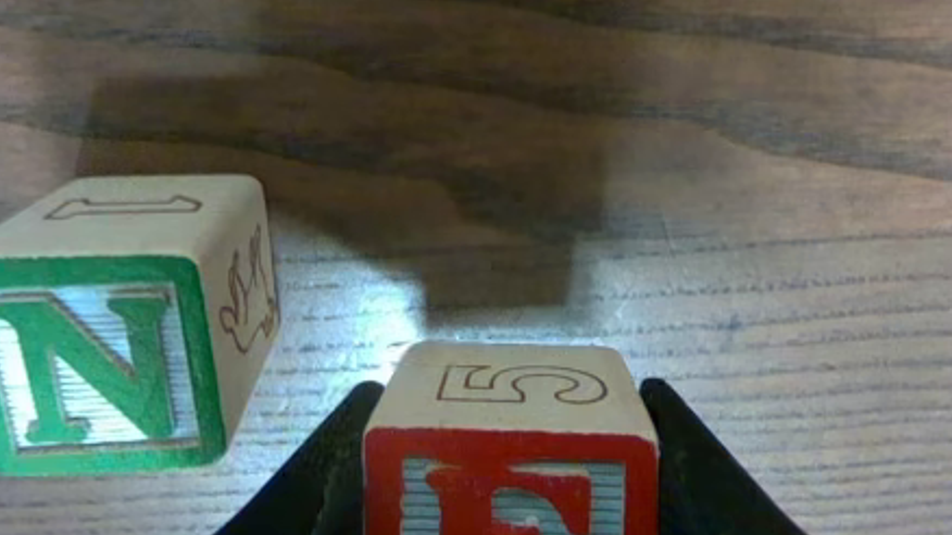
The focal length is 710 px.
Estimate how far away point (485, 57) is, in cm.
10.7
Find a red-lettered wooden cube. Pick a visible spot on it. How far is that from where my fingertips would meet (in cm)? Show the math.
Where the fingertips would meet: at (488, 423), depth ≈ 9.5 cm
Red-lettered wooden cube: at (514, 453), depth ≈ 7.4 cm
Forward = object depth - fingertip depth = 7.4 - 9.5 = -2.1 cm
Right of the fingertips ≈ 0.3 cm
Down from the fingertips ≈ -0.4 cm
Distance = √(forward² + right² + down²) = √((-2.1)² + 0.3² + (-0.4)²) = 2.2 cm
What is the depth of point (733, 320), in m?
0.123
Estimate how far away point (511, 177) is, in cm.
11.2
